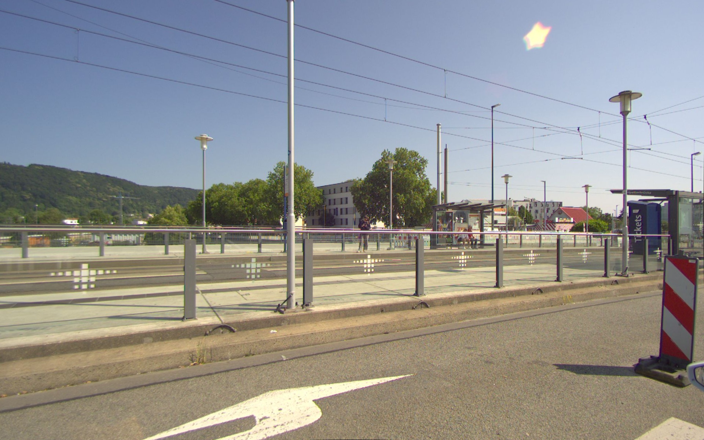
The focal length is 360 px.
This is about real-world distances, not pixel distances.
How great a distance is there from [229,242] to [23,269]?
50.5 ft

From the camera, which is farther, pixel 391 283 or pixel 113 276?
pixel 113 276

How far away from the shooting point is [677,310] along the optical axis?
3.84 m

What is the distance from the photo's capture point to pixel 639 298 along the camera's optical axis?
7467 mm

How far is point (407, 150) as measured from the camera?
78989mm

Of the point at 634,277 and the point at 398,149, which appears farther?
the point at 398,149

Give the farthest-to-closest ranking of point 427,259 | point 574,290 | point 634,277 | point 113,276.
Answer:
1. point 427,259
2. point 634,277
3. point 113,276
4. point 574,290

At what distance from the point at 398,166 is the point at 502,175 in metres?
52.7

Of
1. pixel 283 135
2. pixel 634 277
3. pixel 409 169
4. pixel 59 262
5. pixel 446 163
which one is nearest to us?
pixel 283 135

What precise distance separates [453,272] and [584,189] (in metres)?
24.8

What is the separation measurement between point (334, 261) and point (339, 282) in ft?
18.8

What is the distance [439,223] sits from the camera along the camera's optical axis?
1975 centimetres

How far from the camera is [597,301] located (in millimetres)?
7034

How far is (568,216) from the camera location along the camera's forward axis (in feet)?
240

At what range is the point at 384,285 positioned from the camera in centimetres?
663

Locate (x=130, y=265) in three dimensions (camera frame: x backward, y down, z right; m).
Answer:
(-10.29, 1.18, -6.38)

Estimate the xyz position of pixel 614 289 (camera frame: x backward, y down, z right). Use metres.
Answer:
(-8.21, 1.45, 5.91)

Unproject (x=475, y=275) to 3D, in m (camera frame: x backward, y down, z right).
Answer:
(-7.97, 1.13, 2.67)

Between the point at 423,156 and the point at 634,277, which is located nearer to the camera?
the point at 634,277

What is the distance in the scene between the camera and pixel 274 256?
13153 mm

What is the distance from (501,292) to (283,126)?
4.80 metres

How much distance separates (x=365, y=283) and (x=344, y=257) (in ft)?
23.9

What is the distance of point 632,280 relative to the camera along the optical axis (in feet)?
29.0
